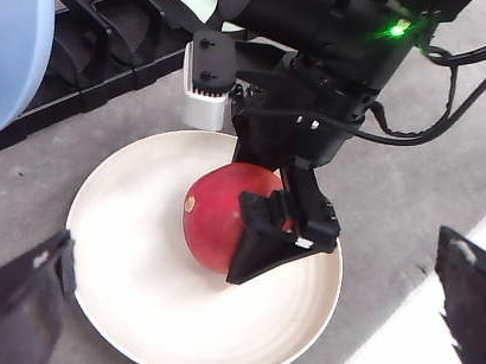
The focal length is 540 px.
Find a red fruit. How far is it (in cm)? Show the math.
Location: (213, 225)
Edge pixels: (192, 254), (251, 165)
Size in pixels = √((251 − 192)² + (254 − 165)²) = 107 px
True size ≈ 7.1 cm
Depth = focal length × true size ÷ size in pixels = 540 × 7.1 ÷ 107 = 35.8 cm
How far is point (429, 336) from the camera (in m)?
0.420
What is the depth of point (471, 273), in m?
0.105
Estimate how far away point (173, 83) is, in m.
0.536
